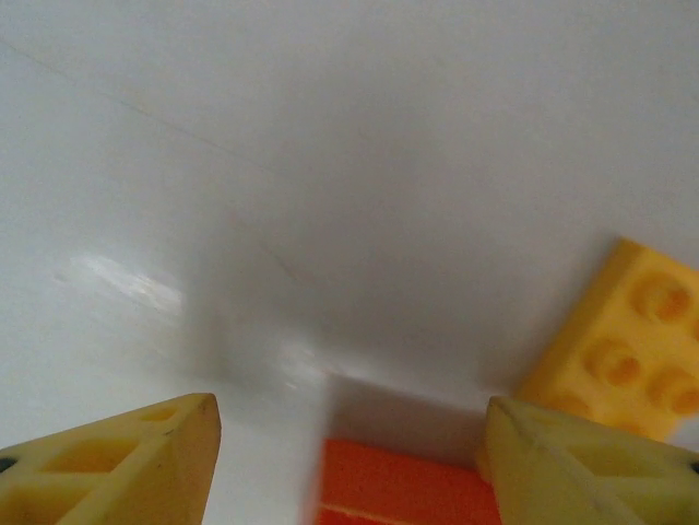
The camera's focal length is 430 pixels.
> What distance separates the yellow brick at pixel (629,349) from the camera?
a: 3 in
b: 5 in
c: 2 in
a: 3 in
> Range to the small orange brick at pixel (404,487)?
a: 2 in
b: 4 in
b: 4 in
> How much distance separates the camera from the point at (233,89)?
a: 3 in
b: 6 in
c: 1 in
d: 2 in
a: 3 in
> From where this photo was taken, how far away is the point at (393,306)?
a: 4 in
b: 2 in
a: 4 in
